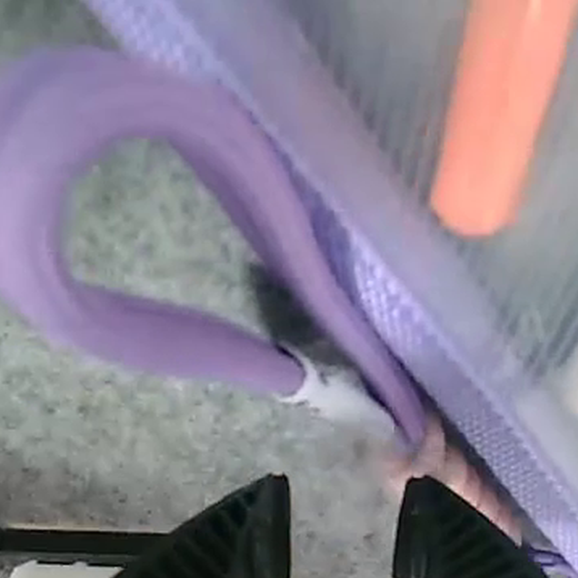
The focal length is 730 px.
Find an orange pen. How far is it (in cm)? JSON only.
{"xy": [506, 115], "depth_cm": 9.4}
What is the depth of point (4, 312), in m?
0.136
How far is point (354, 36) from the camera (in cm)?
9.4
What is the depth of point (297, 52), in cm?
9.6
